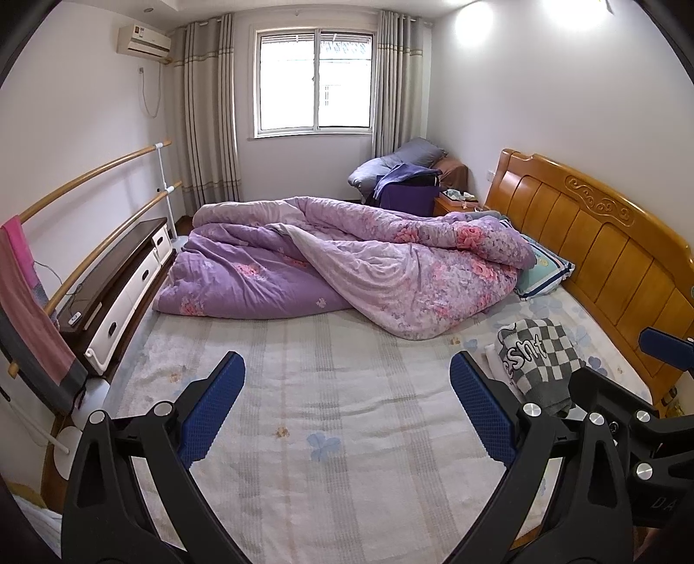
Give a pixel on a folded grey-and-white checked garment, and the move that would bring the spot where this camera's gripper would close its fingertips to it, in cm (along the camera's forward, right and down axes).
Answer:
[540,362], offset (46.0, 55.3, 20.6)

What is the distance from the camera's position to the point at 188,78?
194.7 cm

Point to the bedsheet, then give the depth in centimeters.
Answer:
(347,434), 60.1 centimeters

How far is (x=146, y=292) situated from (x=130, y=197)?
1019 mm

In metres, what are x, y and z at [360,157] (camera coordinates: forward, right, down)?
(3.047, 0.148, -1.512)

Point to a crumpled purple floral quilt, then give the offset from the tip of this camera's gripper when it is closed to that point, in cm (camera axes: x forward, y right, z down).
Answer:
(355,265), offset (85.7, 2.9, -8.8)

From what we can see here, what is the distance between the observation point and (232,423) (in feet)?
1.938

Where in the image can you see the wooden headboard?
(607, 260)

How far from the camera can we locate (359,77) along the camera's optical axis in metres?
2.573

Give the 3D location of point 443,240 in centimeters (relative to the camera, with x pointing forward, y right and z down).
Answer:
(107.0, 40.2, -16.5)

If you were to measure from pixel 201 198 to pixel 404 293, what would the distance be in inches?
117.54

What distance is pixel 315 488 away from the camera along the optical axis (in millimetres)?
472

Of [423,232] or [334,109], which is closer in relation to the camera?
[423,232]

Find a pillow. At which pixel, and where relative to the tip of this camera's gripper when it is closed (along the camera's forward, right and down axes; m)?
(542, 269), offset (0.972, 1.001, -0.085)

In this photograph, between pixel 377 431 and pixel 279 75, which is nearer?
pixel 377 431

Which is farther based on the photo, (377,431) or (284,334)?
(284,334)

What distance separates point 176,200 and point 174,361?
9.258 feet

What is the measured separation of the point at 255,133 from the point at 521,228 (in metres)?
2.904

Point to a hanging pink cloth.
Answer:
(30, 304)

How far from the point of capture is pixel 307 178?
306.8 centimetres

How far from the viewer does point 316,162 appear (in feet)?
9.831

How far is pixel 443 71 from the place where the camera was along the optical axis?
2.213 m

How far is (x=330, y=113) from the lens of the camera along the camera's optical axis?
9.212 ft
